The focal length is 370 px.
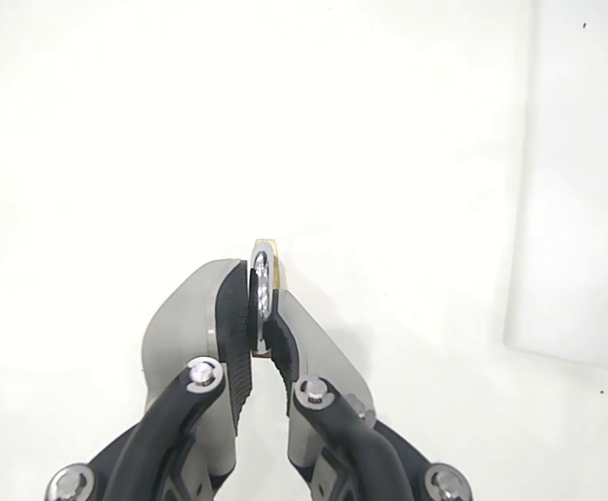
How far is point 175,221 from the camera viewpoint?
7.09 inches

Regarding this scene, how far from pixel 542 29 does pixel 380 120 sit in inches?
3.87

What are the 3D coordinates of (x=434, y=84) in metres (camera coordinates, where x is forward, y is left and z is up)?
(0.198, -0.063, 0.080)

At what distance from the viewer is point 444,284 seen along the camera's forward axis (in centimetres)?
17.8

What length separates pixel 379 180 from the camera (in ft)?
0.613

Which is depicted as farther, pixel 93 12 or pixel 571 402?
pixel 93 12

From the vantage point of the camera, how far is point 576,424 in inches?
6.59

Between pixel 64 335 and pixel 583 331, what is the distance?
0.805ft

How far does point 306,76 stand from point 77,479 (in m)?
0.193

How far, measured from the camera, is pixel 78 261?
174mm

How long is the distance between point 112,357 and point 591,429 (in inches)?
8.89

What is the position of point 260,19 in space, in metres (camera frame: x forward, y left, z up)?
(0.203, 0.023, 0.118)

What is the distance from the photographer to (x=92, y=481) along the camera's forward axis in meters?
0.058

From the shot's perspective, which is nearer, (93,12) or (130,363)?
(130,363)

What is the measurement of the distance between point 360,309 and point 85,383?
13.7 centimetres

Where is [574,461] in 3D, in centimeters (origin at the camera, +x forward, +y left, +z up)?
(16.4, -12.4, -9.6)

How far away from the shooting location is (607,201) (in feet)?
0.613

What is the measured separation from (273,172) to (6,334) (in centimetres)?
15.6

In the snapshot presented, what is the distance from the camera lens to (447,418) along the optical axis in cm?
16.6

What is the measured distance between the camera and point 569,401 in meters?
0.169
